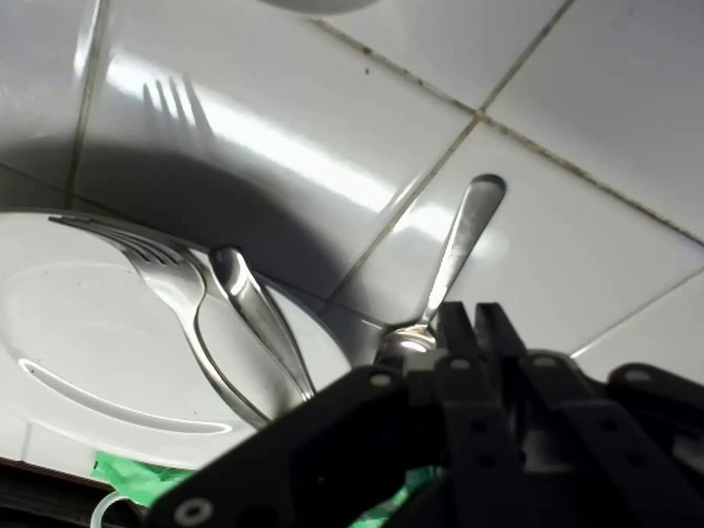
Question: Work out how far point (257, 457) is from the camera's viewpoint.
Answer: about 9.7 cm

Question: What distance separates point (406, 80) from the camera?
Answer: about 16.9 cm

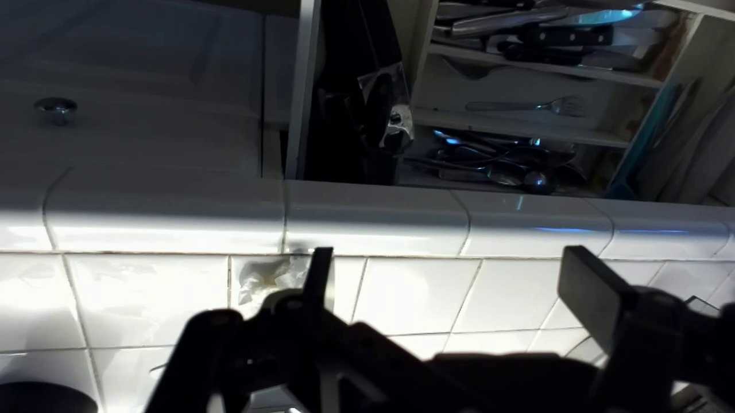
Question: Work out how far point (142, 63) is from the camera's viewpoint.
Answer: about 55.4 cm

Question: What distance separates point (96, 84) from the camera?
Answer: about 47.0 cm

